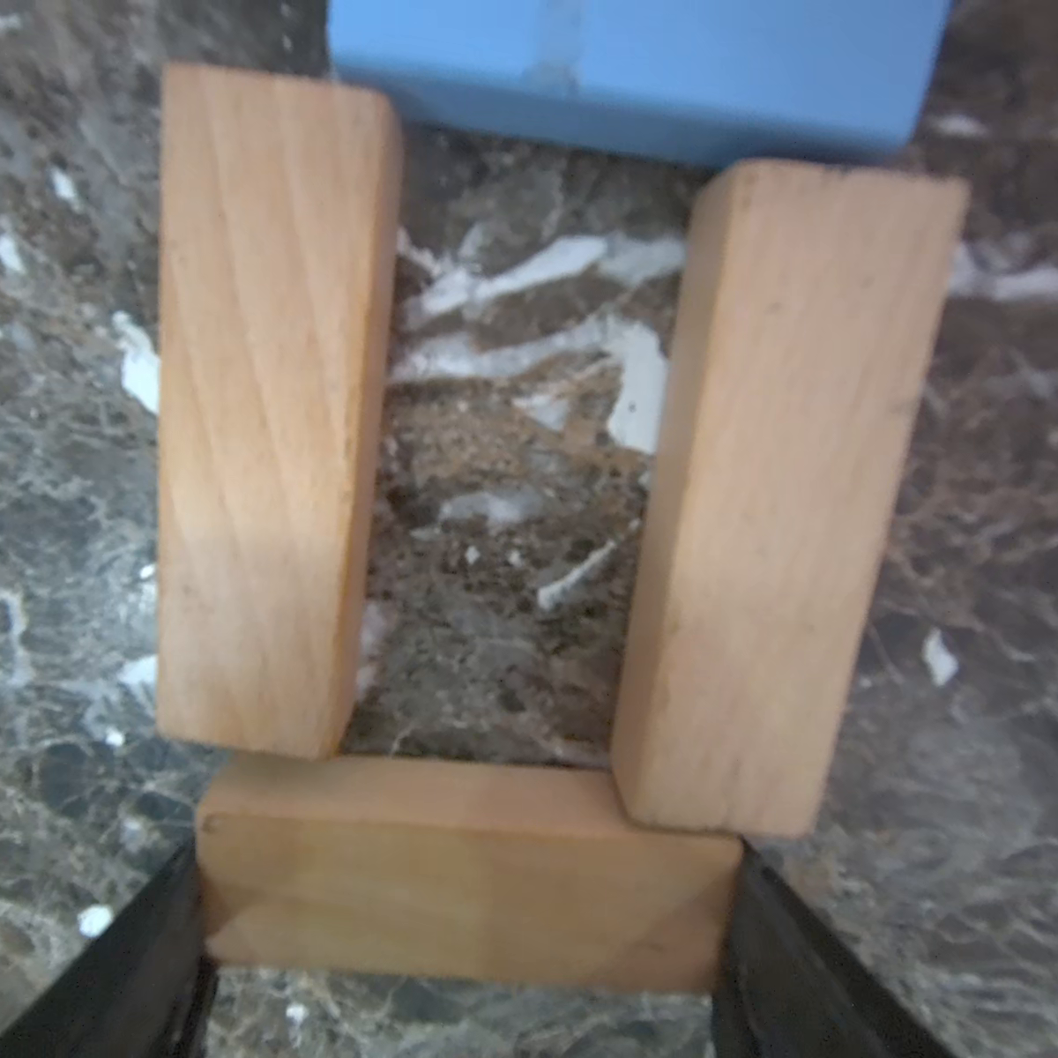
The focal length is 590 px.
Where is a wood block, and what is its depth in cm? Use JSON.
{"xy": [821, 251], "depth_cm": 6.3}
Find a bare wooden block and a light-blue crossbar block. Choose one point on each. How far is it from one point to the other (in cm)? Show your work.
Bare wooden block: pixel (433, 868), depth ≈ 8.1 cm
Light-blue crossbar block: pixel (704, 82), depth ≈ 6.1 cm
Gap across the image ≈ 9.1 cm
Depth gap = 8.1 − 6.1 = 2.0 cm
Total distance = √(gap across the image² + depth gap²) = √(9.1² + 2.0²) = 9.3 cm
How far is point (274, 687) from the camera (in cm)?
7.8
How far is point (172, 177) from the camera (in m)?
0.066
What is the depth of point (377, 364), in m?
0.076
